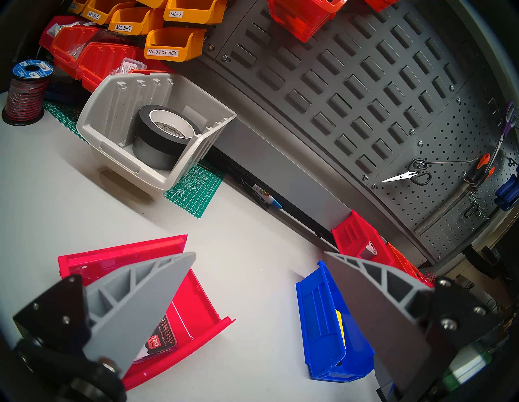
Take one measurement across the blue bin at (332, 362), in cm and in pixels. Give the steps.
Actual span ≈ 19.8 cm
Opposite edges: (297, 282), (352, 381)
Apparent span = √((352 - 297)² + (381 - 282)²) = 113 px
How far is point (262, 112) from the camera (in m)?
0.426
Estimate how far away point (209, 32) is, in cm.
34.9
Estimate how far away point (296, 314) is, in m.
0.342
